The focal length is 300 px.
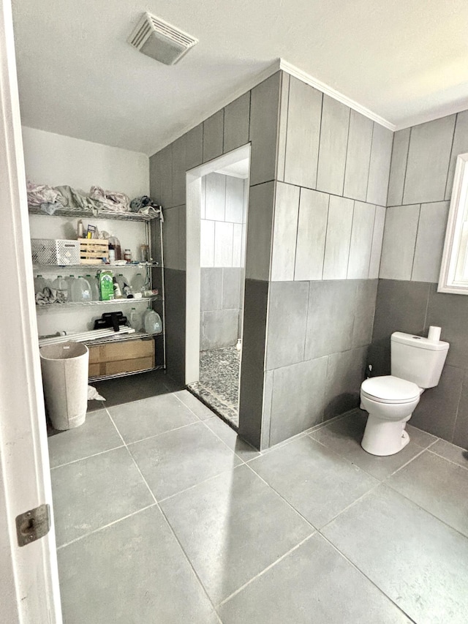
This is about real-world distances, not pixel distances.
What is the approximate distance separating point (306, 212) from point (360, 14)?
88 cm

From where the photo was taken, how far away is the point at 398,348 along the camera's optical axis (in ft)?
7.38

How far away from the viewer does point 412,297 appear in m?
2.31

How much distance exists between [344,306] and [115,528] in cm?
195

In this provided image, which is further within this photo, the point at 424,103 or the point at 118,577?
the point at 424,103

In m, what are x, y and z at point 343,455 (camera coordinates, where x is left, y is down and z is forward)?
(-0.72, 0.95, 2.01)

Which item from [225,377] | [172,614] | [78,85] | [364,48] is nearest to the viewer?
[172,614]

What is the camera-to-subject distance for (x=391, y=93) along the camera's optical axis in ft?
6.07

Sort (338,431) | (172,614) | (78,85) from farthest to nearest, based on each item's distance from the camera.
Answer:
(338,431) → (78,85) → (172,614)

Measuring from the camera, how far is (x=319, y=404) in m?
2.29

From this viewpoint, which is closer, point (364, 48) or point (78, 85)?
point (364, 48)

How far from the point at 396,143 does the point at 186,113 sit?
1.61 m

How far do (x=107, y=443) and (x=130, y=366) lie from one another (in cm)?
110

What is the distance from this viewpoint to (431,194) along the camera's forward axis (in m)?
2.16

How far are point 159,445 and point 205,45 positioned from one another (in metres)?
2.32

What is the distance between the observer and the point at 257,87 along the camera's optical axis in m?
1.77

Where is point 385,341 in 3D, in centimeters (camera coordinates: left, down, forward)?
(-125, 24, 250)

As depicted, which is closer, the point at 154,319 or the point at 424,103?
the point at 424,103

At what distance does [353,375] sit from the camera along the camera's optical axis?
8.25ft

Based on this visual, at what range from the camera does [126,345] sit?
3021mm

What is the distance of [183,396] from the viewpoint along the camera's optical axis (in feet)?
9.02

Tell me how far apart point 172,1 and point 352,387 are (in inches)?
103

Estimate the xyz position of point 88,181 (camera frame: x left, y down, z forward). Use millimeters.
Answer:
(1389, -1246, 2881)
